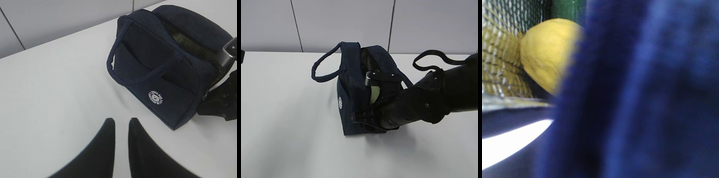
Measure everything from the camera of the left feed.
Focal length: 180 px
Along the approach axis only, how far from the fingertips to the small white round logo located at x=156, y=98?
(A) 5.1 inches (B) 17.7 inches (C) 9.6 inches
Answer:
C
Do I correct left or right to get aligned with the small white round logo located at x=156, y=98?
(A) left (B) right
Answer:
B
